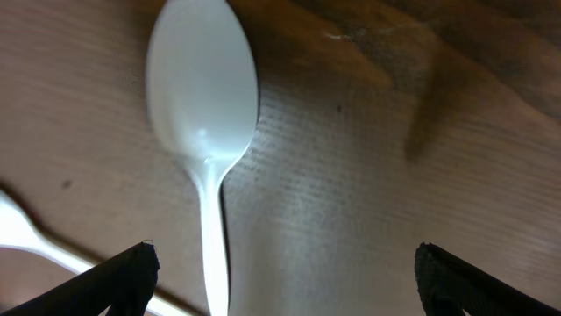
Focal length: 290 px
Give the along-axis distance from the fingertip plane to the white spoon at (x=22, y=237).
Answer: 0.032 m
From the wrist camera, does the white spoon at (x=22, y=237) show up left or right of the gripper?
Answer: Left
